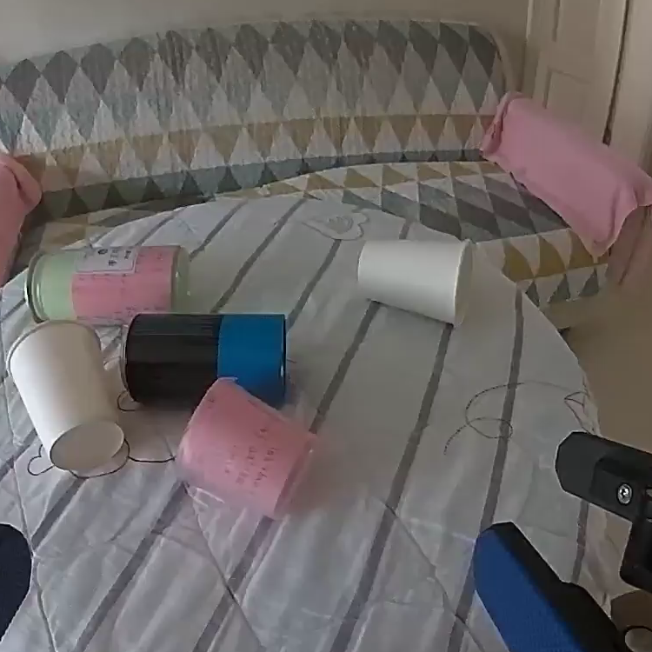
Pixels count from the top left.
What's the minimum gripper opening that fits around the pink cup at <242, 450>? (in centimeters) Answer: Approx. 6.7 cm
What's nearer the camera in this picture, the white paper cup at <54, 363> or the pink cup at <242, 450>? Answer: The pink cup
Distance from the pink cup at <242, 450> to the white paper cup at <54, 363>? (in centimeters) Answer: Approx. 14.5 cm
